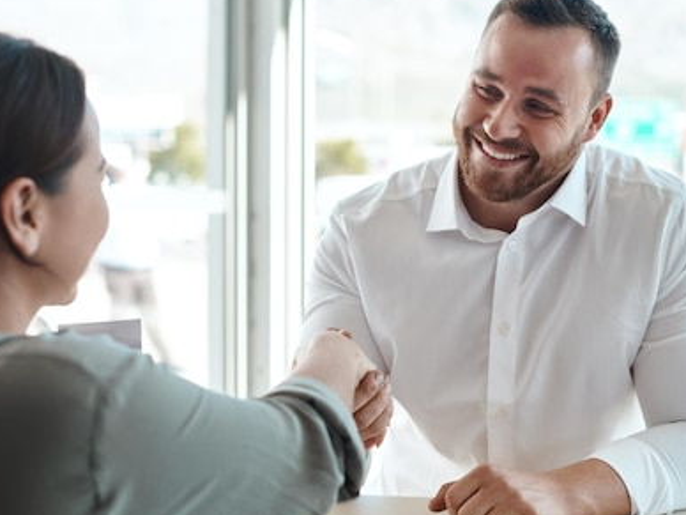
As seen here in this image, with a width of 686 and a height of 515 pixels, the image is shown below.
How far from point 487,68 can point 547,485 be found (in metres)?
0.93

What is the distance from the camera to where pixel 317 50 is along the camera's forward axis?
4.45 m

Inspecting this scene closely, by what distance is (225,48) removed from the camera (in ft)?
14.3

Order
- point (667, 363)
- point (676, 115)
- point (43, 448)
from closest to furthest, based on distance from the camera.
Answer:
point (43, 448) → point (667, 363) → point (676, 115)

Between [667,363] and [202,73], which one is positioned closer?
[667,363]

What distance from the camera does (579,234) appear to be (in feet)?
8.52

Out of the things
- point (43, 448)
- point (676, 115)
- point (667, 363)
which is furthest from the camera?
point (676, 115)

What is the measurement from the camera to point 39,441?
1124 mm

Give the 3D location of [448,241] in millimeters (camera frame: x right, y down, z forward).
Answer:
(214, -32, 2676)

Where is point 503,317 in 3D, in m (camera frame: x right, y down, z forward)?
(0.31, 0.12, 2.58)

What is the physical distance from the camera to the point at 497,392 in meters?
2.55

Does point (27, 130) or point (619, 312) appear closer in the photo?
point (27, 130)

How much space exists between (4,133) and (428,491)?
1.62 metres

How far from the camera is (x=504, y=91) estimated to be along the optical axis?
8.48 feet

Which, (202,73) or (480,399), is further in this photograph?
(202,73)

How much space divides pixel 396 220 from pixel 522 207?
260mm

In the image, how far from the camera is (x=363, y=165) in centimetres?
441

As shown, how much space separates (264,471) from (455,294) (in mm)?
1437

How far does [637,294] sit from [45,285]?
143 cm

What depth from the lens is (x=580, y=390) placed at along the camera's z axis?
254 centimetres

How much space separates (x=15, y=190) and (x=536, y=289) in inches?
59.2

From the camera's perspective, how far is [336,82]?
4432 millimetres

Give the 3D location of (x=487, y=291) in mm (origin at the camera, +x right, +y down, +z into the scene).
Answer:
(288, 67, 2624)
